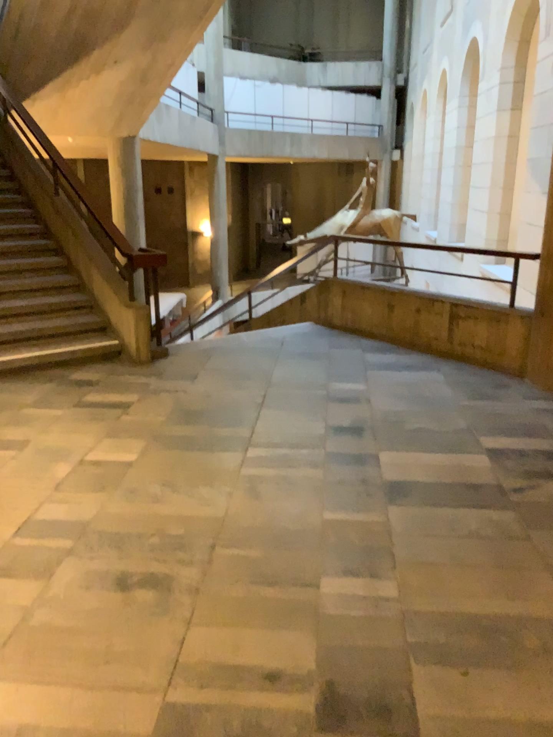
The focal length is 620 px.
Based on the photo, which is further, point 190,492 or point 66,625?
point 190,492

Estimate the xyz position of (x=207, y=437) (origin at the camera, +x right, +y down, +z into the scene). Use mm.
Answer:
(-412, 468, 3740)

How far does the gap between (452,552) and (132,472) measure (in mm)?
1678

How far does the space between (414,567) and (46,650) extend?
1.40 m

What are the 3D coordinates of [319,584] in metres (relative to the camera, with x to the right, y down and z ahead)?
(0.17, 0.86, 2.38)

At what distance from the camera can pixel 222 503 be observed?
296 cm

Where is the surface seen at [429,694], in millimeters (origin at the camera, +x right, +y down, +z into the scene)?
(468, 1015, 1878)

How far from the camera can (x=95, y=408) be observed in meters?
4.18

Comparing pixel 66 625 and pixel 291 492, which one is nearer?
pixel 66 625

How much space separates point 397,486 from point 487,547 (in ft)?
1.93

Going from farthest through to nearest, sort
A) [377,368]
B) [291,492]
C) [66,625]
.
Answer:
[377,368] > [291,492] > [66,625]

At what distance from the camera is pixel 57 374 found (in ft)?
15.8

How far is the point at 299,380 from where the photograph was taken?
4680 millimetres

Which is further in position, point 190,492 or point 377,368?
point 377,368

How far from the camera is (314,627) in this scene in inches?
84.4

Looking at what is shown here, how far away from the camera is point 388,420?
397 centimetres

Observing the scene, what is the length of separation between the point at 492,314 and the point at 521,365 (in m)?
0.48

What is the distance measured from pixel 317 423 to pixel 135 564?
1.71 meters

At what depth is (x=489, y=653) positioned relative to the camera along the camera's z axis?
205cm

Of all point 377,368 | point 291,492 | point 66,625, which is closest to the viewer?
point 66,625

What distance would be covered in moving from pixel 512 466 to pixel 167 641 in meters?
2.11

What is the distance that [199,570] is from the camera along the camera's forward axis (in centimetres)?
247

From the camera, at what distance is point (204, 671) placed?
196cm
